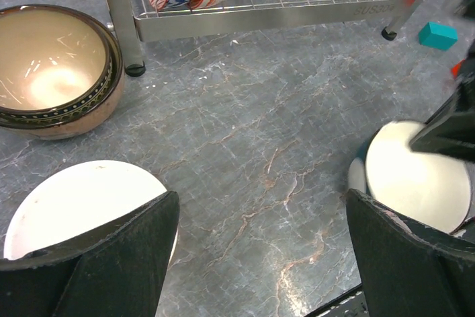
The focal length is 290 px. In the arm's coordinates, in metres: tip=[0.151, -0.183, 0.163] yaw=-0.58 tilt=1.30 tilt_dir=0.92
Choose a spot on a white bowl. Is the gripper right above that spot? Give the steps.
White bowl: at (76, 201)
Where the gripper would land: (227, 241)
Error right in the image ≈ -0.130 m
Error up in the image ≈ 0.023 m
Image right, in the arm's axes = (cos(yaw), sin(yaw)) = (cos(-0.58), sin(-0.58)) = (0.836, -0.548)
Image up, in the arm's axes = (-sin(yaw), cos(yaw)) = (0.548, 0.836)
Move = error right * image right + error up * image up = -0.130 * (0.836, -0.548) + 0.023 * (0.548, 0.836) = (-0.096, 0.090) m
Target = tip + move = (0.151, -0.183) + (-0.096, 0.090) = (0.055, -0.093) m
Length of the move = sqrt((-0.096)^2 + 0.090^2) = 0.132 m
Lined up (within 0.02 m)? 0.132 >= 0.02, so no
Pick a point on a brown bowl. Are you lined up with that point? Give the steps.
Brown bowl: at (43, 64)
Where the gripper would land: (227, 241)
Error right in the image ≈ -0.189 m
Error up in the image ≈ 0.156 m
Image right, in the arm's axes = (cos(yaw), sin(yaw)) = (cos(-0.58), sin(-0.58)) = (0.836, -0.548)
Image up, in the arm's axes = (-sin(yaw), cos(yaw)) = (0.548, 0.836)
Move = error right * image right + error up * image up = -0.189 * (0.836, -0.548) + 0.156 * (0.548, 0.836) = (-0.073, 0.234) m
Target = tip + move = (0.151, -0.183) + (-0.073, 0.234) = (0.078, 0.051) m
Length of the move = sqrt((-0.073)^2 + 0.234^2) = 0.245 m
Lined up (within 0.02 m)? 0.245 >= 0.02, so no
